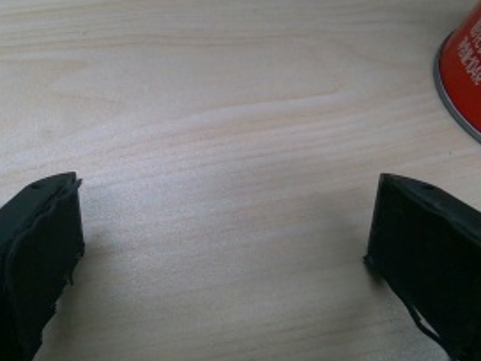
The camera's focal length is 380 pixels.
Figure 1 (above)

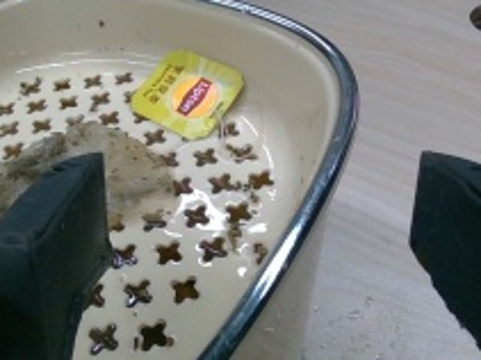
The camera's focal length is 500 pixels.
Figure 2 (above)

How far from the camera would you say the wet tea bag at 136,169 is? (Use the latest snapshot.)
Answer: 136 mm
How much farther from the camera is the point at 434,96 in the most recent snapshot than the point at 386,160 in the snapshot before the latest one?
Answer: 182 mm
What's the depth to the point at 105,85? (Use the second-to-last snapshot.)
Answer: 127 mm
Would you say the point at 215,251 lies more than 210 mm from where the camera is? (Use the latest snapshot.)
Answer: no
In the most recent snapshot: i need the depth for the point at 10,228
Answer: 69 mm
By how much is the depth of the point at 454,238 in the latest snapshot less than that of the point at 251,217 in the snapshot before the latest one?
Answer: 23 mm
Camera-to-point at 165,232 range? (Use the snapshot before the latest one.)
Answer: 104 mm
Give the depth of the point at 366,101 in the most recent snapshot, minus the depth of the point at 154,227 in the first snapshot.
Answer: 206 mm
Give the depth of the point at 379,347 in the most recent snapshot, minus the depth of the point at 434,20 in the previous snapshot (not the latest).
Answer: 50 mm
